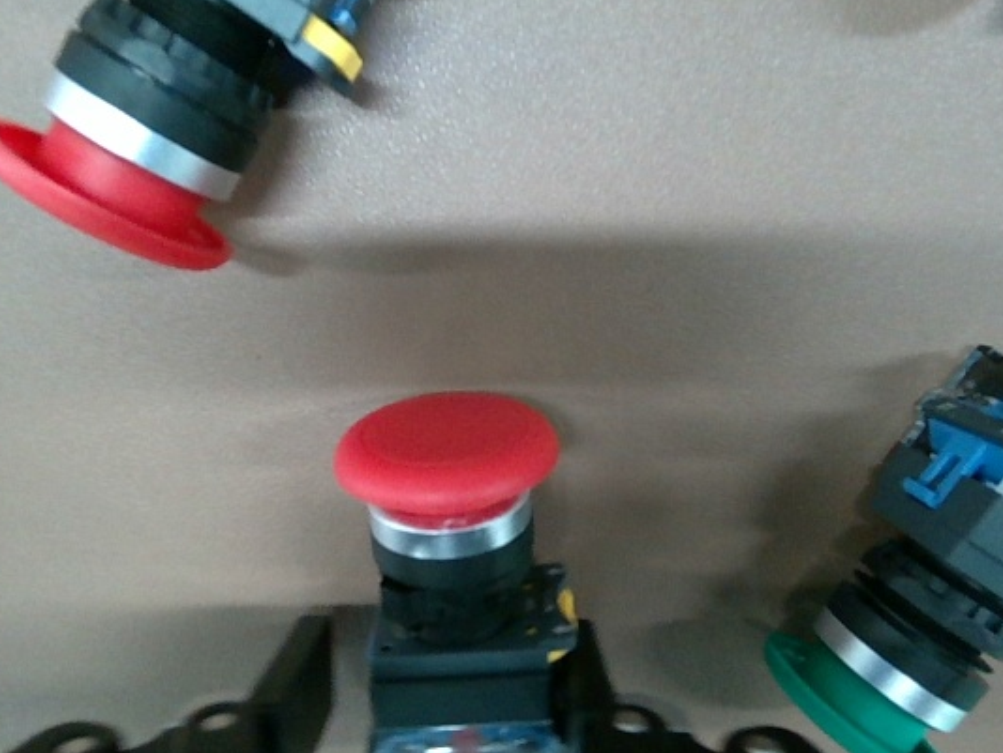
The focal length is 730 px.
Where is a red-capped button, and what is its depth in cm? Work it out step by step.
Pixel: (442, 453)
Opposite edges: (335, 455), (556, 455)
Size in the image = 556 - 335 = 221 px
Actual size ≈ 3.8 cm
Depth = focal length × actual size / size in the image = 730 × 3.8 / 221 = 12.6 cm
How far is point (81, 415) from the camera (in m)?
0.146
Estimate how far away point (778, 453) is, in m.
0.150
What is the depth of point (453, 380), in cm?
14.5
